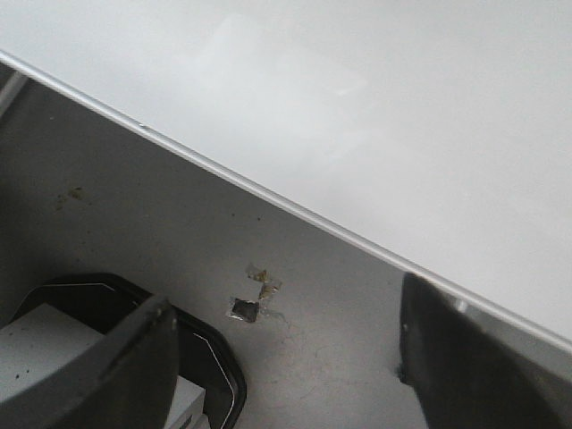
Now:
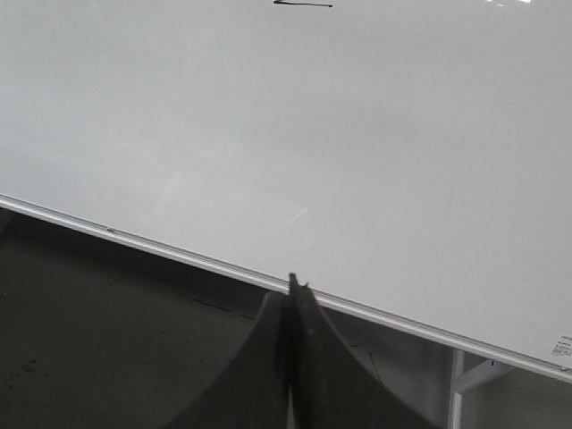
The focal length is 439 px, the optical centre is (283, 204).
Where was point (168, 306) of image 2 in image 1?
hidden
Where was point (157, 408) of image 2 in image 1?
[189, 250]
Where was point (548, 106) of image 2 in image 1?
out of view
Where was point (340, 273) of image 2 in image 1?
[382, 224]
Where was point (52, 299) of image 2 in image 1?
[95, 132]
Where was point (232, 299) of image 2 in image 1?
hidden
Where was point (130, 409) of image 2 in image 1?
[165, 247]
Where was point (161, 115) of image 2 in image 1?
[204, 17]
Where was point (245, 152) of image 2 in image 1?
[299, 82]
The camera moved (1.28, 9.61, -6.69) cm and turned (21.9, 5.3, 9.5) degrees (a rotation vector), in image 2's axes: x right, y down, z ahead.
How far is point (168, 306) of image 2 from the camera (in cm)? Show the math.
Match in image 1: hidden, so can't triangulate
Estimated depth: about 121.4 cm
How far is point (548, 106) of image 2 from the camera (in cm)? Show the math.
Match in image 1: out of view, so can't triangulate
Estimated depth: about 36.6 cm
